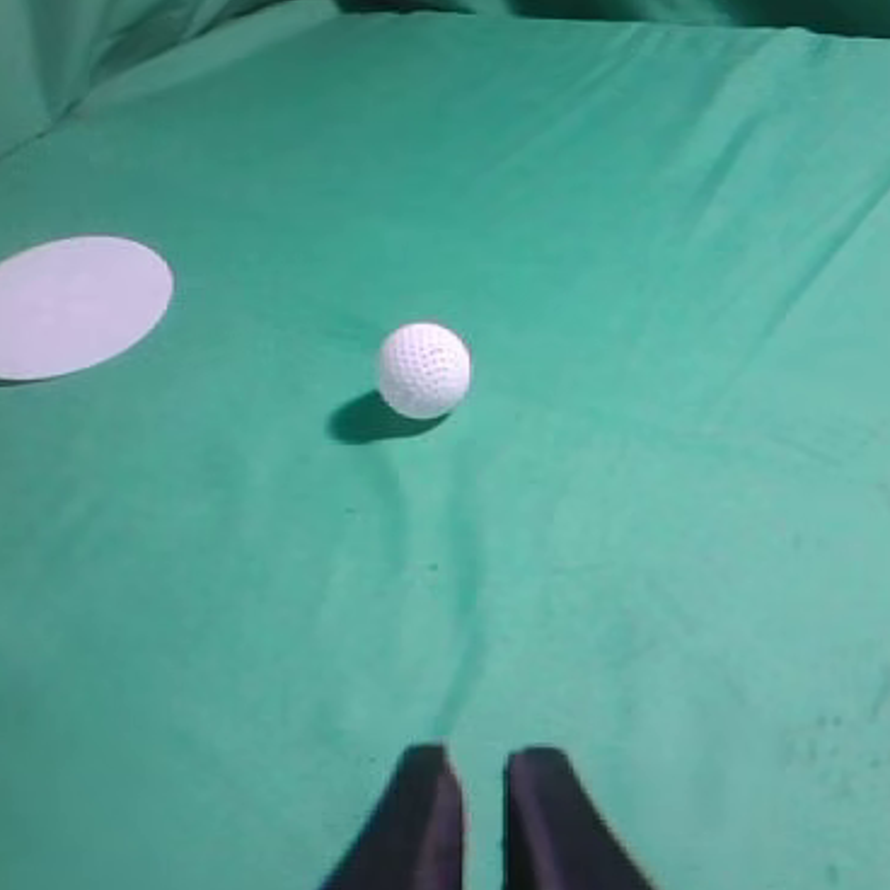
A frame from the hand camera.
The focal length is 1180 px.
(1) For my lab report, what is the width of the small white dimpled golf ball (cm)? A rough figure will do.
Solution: Something like 4 centimetres.
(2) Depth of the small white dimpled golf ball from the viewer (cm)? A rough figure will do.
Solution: The small white dimpled golf ball sits about 48 centimetres away.
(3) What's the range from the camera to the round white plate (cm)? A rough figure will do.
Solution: 64 centimetres.
